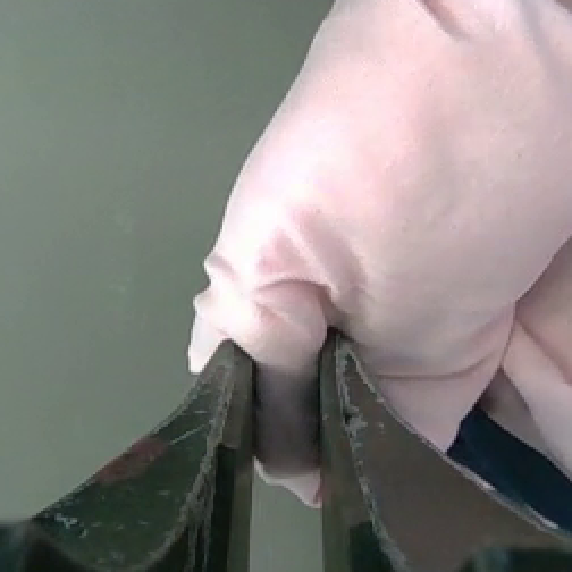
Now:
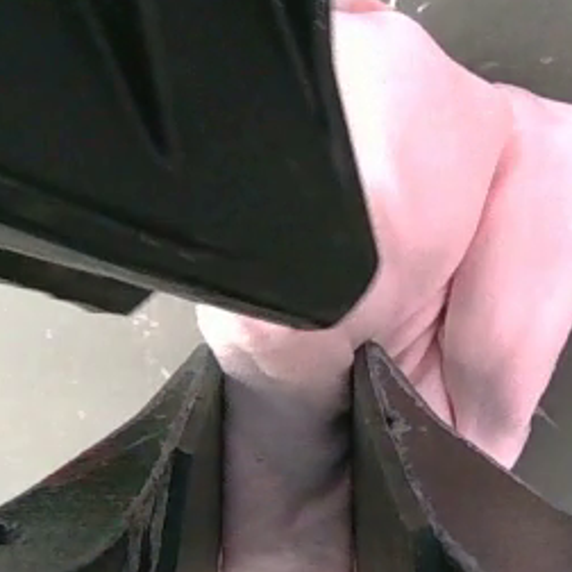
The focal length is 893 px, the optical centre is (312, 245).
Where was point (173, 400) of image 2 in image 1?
on the gripper
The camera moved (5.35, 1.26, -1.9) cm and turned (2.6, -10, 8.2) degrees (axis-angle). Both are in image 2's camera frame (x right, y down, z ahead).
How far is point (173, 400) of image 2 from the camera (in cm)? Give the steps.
Match in image 1: it moves with the camera, so can't triangulate
Depth ≈ 11.6 cm
